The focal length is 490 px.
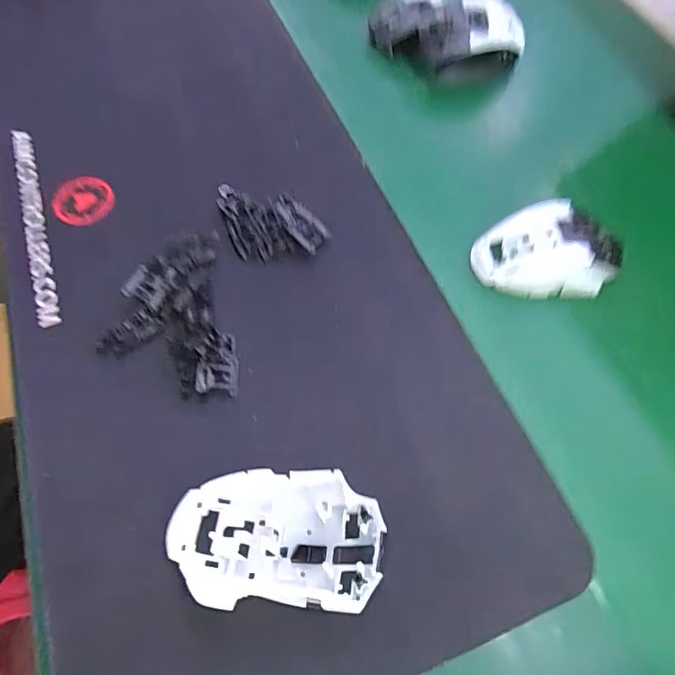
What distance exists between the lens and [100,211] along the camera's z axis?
15.76 inches

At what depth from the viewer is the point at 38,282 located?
366 millimetres

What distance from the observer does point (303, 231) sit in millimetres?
377

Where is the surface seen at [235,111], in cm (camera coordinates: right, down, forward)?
(-10.3, -22.8, 49.0)

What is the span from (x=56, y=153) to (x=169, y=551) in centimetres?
52.5

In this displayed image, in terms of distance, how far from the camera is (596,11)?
723 millimetres

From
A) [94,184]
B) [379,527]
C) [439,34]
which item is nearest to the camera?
[379,527]

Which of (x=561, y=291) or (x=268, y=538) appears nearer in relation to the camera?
(x=268, y=538)

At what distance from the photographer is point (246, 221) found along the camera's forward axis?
1.254ft

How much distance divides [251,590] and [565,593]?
175 mm

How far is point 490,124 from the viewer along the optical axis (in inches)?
36.81

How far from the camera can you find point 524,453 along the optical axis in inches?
12.28

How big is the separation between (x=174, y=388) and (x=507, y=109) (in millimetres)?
856

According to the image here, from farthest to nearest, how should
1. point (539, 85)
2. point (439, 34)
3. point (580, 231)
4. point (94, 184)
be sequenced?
point (539, 85) → point (439, 34) → point (94, 184) → point (580, 231)

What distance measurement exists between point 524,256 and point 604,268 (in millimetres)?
63

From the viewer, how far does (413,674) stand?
0.257 metres

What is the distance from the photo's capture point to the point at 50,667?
0.832ft

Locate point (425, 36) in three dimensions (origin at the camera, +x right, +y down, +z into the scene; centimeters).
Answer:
(8.9, -30.7, 49.6)

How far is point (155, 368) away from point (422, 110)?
0.433 meters

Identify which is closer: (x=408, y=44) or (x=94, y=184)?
(x=94, y=184)

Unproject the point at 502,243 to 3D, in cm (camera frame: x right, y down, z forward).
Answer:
(12.8, -7.3, 37.8)

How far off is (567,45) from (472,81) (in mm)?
396

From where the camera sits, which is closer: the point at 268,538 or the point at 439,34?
the point at 268,538
